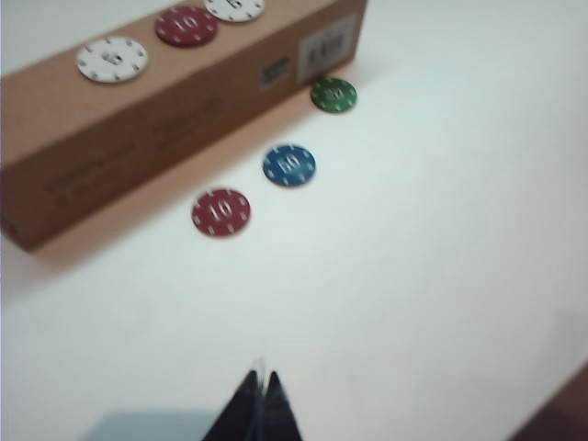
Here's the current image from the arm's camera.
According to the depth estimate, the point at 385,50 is 14.7 inches from the camera.
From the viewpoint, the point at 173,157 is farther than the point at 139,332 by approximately 2.0 inches.
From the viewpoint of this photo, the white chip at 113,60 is 9.5 inches away.
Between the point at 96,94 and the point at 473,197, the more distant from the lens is the point at 473,197.
